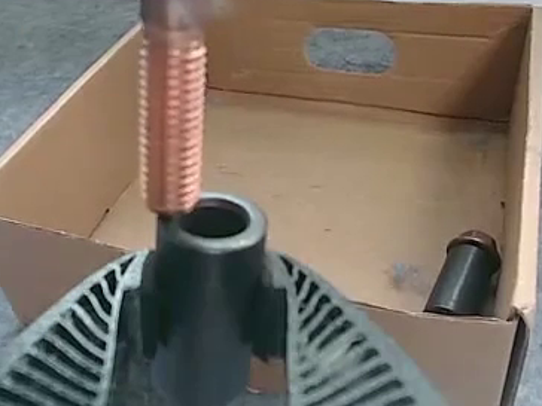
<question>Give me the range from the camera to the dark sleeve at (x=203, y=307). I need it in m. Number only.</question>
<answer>0.114</answer>
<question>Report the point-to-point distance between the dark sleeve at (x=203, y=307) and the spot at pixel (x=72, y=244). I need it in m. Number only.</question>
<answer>0.126</answer>
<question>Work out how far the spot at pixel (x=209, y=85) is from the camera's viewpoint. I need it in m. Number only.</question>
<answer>0.399</answer>
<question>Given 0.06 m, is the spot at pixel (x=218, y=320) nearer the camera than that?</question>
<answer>nope</answer>
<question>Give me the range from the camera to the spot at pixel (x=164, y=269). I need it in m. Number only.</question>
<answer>0.114</answer>
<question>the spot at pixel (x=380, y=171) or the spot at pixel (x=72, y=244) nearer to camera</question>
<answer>spot at pixel (x=72, y=244)</answer>
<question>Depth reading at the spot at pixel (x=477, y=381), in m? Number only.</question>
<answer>0.200</answer>
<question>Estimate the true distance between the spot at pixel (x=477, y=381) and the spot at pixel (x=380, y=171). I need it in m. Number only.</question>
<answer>0.150</answer>
